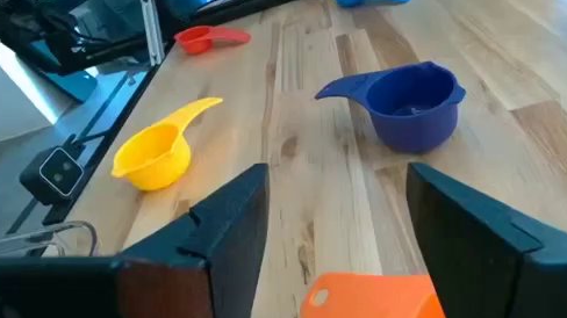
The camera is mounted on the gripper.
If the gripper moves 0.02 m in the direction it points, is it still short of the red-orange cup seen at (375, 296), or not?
yes
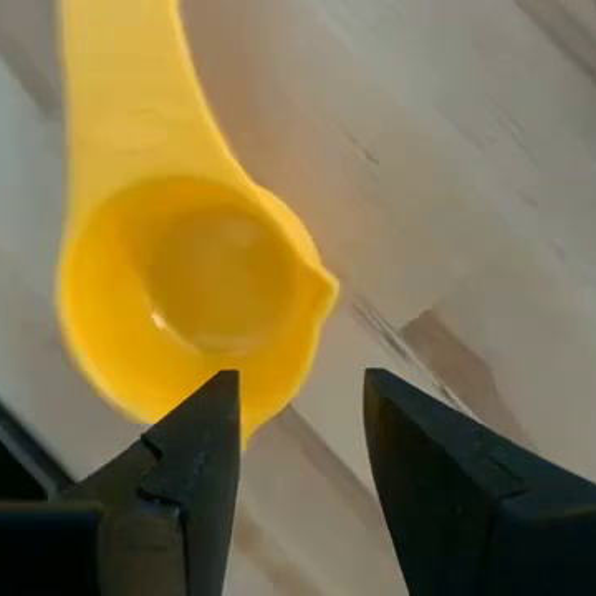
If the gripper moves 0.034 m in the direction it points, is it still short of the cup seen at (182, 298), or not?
yes
